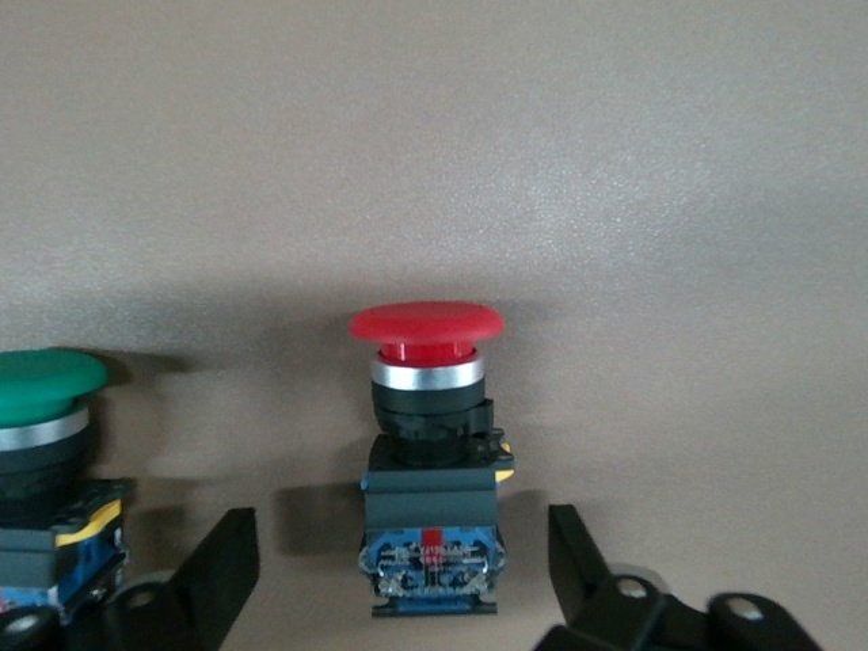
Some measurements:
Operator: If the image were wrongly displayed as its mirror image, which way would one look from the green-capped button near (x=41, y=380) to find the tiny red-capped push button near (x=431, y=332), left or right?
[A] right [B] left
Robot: B
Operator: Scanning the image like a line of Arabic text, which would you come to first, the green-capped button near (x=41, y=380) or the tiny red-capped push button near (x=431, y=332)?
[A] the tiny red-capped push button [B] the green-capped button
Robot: A
